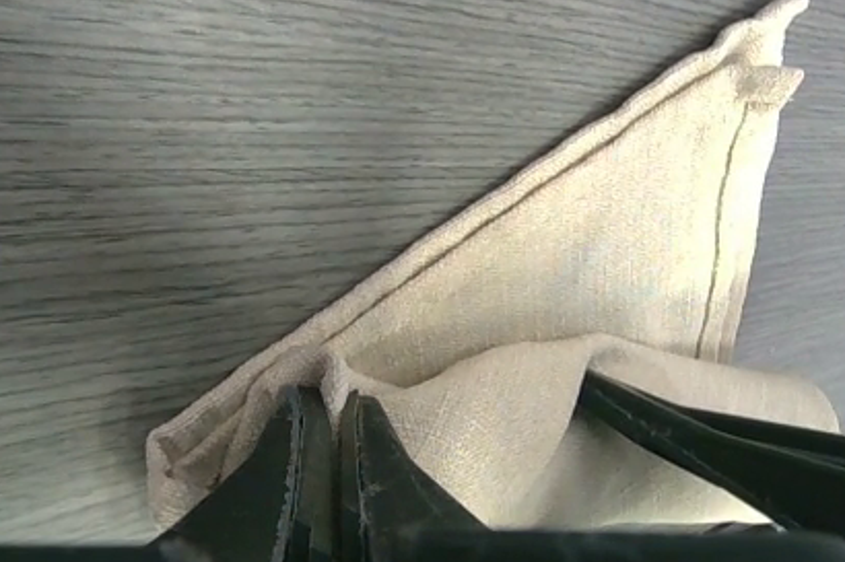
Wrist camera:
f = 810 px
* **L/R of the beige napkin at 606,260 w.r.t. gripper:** right
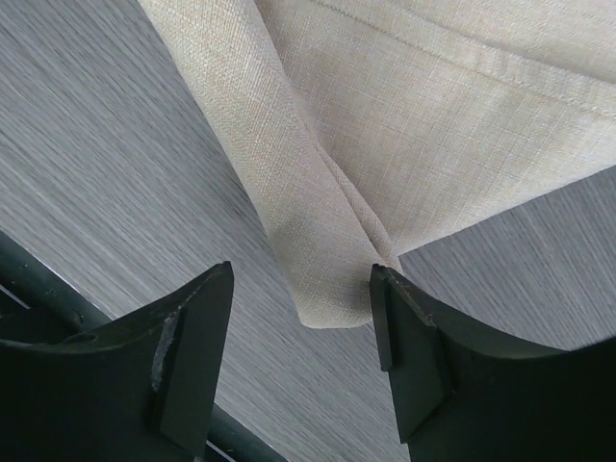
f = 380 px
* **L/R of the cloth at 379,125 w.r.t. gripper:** right
